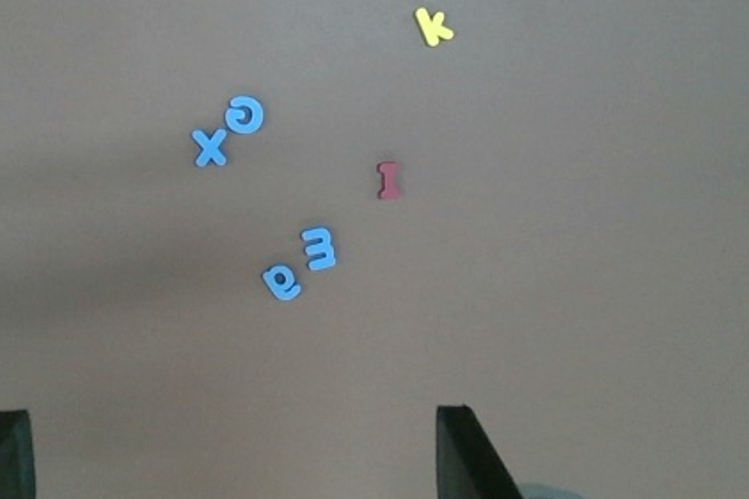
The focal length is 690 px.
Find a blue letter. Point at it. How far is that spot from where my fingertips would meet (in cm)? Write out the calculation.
Where the fingertips would meet: at (235, 418), depth ≈ 16.4 cm
Blue letter: at (318, 240), depth ≈ 60.7 cm
Ahead = object depth - fingertip depth = 60.7 - 16.4 = 44.3 cm
Right of the fingertips ≈ 4.4 cm
Down from the fingertips ≈ 0.4 cm
Distance = √(ahead² + right² + down²) = √(44.3² + 4.4² + 0.4²) = 44.5 cm
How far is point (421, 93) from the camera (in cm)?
59.1
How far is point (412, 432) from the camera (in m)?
0.641
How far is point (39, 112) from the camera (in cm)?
58.6
